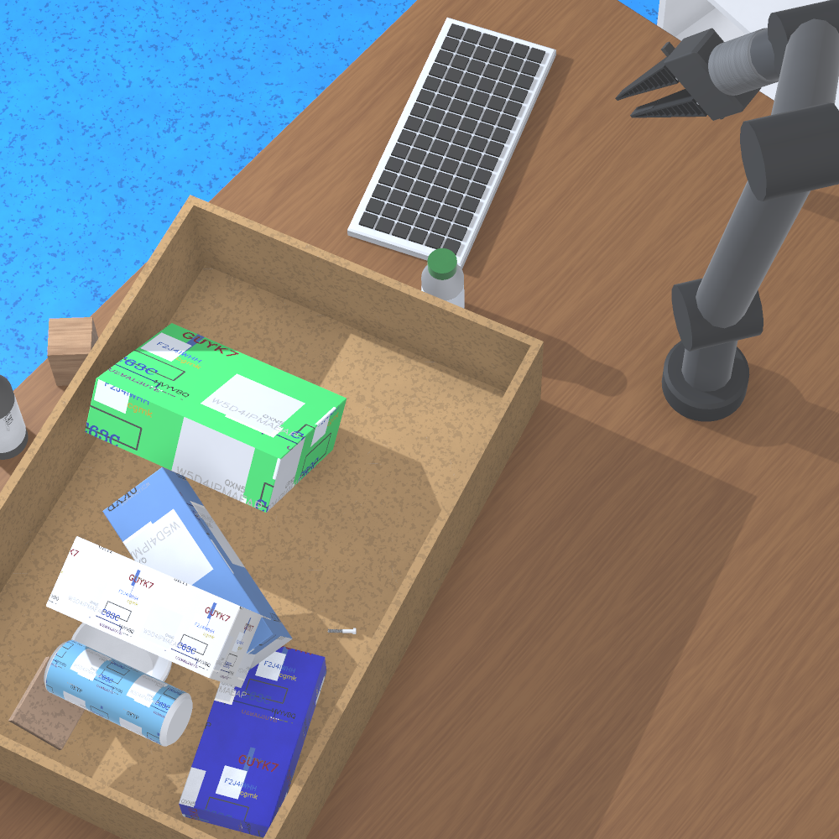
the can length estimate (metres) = 0.14
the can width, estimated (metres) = 0.05
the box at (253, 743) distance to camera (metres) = 2.30
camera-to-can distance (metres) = 2.23
